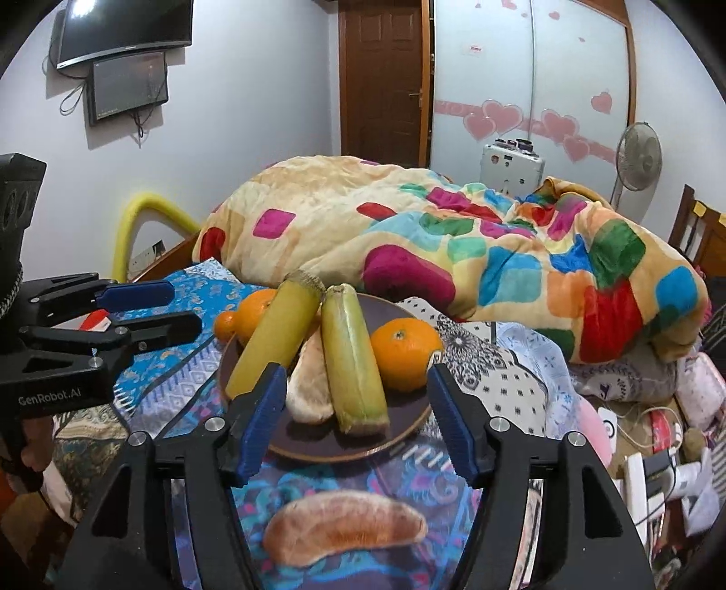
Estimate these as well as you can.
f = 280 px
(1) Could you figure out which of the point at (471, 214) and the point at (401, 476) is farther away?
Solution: The point at (471, 214)
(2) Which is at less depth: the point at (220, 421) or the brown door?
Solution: The point at (220, 421)
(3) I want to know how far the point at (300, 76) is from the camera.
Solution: 170.8 cm
